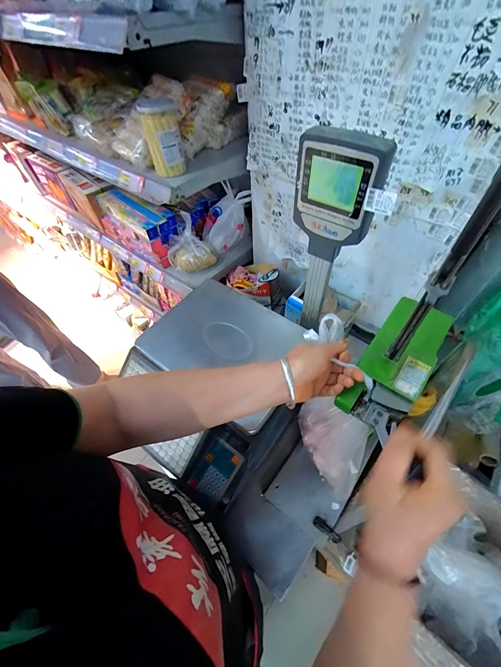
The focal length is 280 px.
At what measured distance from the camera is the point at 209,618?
0.21 metres

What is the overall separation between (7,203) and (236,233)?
180.3cm

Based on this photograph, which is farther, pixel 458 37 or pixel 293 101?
pixel 293 101

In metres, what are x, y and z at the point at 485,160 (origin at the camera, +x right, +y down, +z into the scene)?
(0.367, -0.271, 0.432)

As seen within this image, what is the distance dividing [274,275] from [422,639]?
2.794ft

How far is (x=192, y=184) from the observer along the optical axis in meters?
0.66

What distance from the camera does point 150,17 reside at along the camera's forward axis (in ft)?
1.40

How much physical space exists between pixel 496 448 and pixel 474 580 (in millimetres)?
357

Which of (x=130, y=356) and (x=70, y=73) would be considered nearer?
(x=130, y=356)

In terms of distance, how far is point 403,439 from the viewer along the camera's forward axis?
0.27 m

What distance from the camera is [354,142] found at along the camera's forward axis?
0.35 meters

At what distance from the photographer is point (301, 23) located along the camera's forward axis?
1.536 ft

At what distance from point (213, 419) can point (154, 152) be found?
0.61m

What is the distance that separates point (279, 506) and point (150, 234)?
0.77 m

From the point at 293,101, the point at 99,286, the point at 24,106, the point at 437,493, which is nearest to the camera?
the point at 437,493

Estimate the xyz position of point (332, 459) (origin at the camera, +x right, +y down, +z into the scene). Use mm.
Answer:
(149, 228, 501)

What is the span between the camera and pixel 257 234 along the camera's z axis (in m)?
0.87

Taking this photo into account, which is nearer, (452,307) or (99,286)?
(452,307)

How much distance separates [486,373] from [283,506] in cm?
58.1

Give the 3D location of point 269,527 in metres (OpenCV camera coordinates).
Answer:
(0.039, 0.388, 0.554)

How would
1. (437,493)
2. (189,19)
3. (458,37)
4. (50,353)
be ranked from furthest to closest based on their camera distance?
(50,353)
(189,19)
(458,37)
(437,493)

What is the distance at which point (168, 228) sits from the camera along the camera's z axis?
834 millimetres

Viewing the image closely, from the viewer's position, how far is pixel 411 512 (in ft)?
0.81
